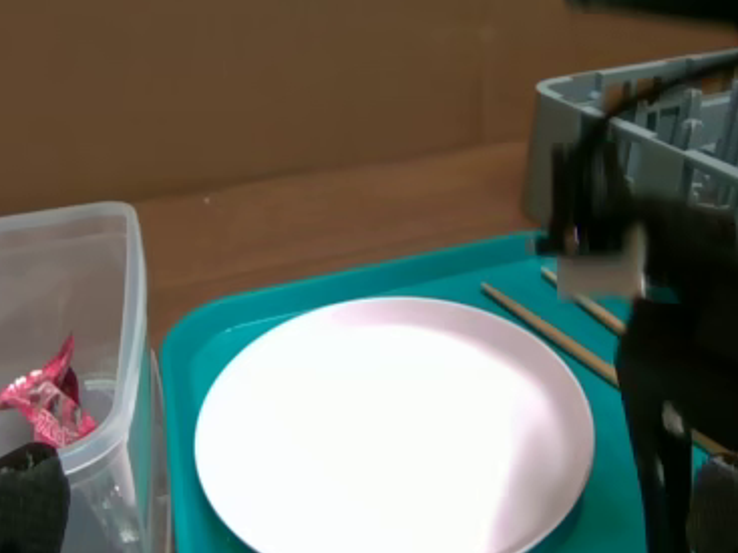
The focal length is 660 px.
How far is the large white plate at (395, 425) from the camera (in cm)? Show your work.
Real size ≈ 17.8 cm
Edges: (196, 447), (592, 447)
Size in pixels = 592 − 196 = 396 px
Depth = focal length × real size ÷ size in pixels = 660 × 17.8 ÷ 396 = 29.7 cm
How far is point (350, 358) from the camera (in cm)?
36.6
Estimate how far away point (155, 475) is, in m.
0.28
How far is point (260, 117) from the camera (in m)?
0.59
